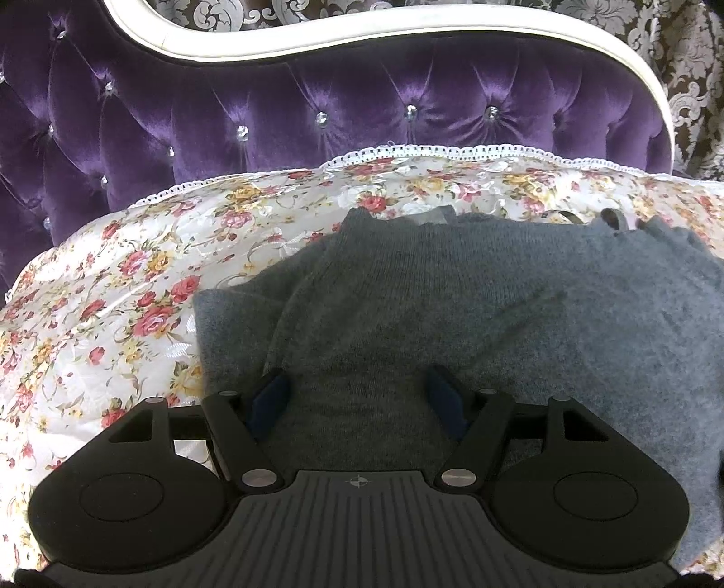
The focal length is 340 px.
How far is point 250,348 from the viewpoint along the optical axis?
5.95 inches

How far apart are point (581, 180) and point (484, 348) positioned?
25.1 centimetres

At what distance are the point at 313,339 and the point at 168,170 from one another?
0.311m

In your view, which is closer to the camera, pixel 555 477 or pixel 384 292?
pixel 555 477

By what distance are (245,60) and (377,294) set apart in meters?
0.315

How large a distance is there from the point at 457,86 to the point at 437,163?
10.1 centimetres

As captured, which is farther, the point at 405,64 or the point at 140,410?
the point at 405,64

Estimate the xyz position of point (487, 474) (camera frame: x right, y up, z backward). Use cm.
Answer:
(2.8, -3.6, -6.1)

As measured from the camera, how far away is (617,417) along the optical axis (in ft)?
0.355

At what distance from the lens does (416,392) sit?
0.133 metres

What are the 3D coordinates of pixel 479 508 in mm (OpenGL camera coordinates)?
(23, -39, -52)

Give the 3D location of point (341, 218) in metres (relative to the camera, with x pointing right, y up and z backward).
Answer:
(-0.011, 0.061, -0.239)

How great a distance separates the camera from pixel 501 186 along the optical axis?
10.06 inches

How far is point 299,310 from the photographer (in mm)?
163

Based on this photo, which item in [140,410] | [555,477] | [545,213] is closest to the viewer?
[555,477]

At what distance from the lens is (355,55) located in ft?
0.934

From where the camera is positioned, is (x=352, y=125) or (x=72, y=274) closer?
(x=72, y=274)

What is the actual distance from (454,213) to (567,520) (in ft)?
0.682

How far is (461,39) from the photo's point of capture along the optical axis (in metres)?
0.268

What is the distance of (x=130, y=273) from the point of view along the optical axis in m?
0.219

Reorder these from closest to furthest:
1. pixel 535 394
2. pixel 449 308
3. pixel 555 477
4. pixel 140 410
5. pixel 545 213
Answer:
1. pixel 555 477
2. pixel 140 410
3. pixel 535 394
4. pixel 449 308
5. pixel 545 213

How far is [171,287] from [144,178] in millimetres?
216

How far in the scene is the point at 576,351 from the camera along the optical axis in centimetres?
13.5
